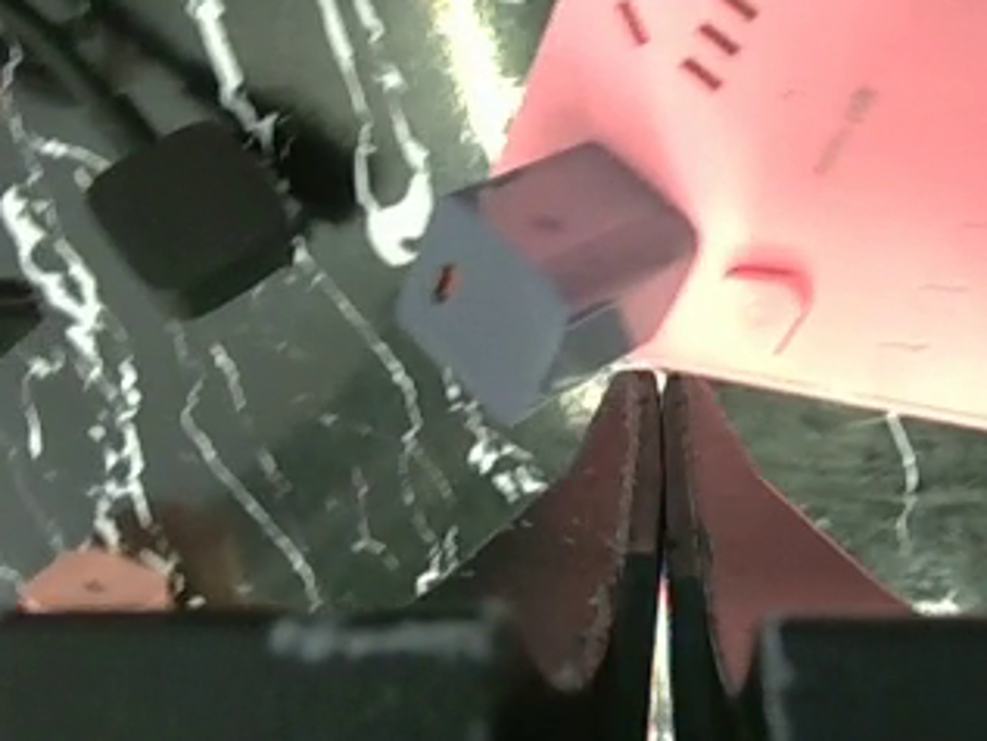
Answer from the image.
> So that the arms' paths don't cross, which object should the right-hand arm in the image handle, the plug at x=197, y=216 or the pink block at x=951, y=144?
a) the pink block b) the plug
a
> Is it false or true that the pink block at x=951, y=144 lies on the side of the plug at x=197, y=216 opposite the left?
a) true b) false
a
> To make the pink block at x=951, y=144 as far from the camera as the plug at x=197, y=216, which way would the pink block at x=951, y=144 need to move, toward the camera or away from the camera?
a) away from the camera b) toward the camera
a
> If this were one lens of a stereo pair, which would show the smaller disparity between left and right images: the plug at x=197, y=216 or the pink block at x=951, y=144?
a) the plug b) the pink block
a
